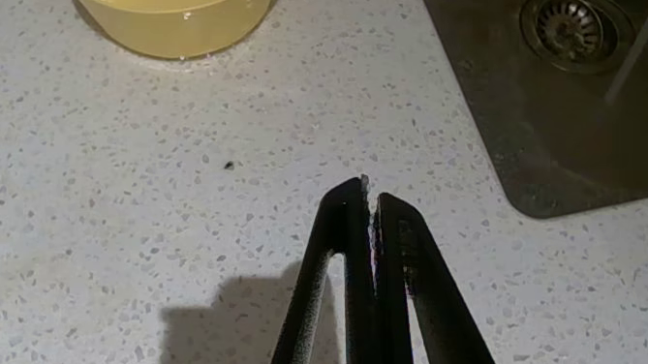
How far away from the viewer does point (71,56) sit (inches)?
The depth is 12.8 inches.
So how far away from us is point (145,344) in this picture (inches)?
Point (145,344) sits about 10.1 inches away.
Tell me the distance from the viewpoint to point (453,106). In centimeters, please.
Estimated at 32.7 centimeters.
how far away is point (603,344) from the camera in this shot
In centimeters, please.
It's about 27.1 centimeters away.
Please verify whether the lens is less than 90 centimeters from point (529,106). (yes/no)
yes
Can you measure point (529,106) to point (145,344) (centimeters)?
About 44.5 centimeters.
